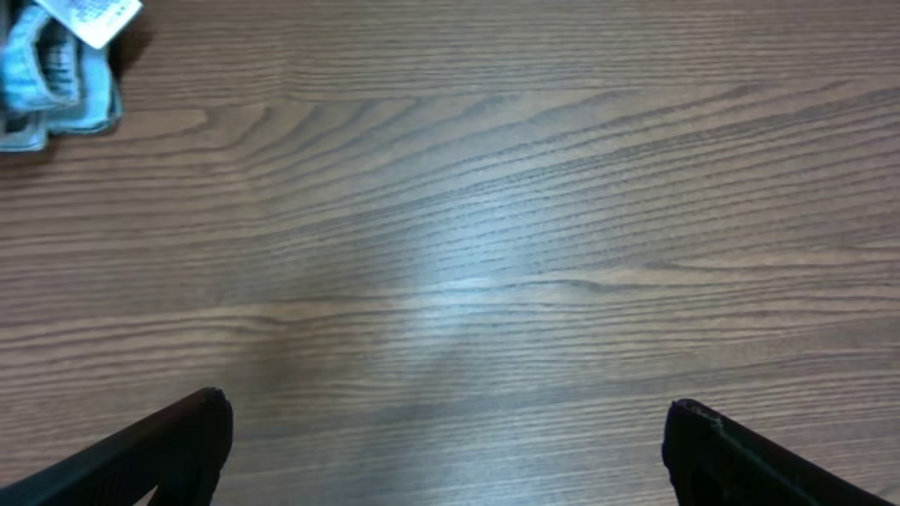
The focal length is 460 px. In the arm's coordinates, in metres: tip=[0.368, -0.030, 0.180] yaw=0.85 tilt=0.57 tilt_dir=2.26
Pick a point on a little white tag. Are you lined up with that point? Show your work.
Little white tag: at (89, 21)
Going straight down, the gripper lands at: (416, 342)
Gap right in the image ≈ -0.175 m
Gap up in the image ≈ 0.167 m
Image right, in the arm's axes = (cos(yaw), sin(yaw)) = (cos(0.85), sin(0.85)) = (0.660, 0.751)
Image up, in the arm's axes = (-sin(yaw), cos(yaw)) = (-0.751, 0.660)
Move = gap right × image right + gap up × image up = -0.175 × (0.660, 0.751) + 0.167 × (-0.751, 0.660) = (-0.241, -0.021) m
Goal = tip + move = (0.368, -0.030) + (-0.241, -0.021) = (0.127, -0.051) m
Length of the move = √((-0.241)² + (-0.021)²) = 0.242 m
Lined up (within 0.02 m)? 0.242 ≥ 0.02, so no
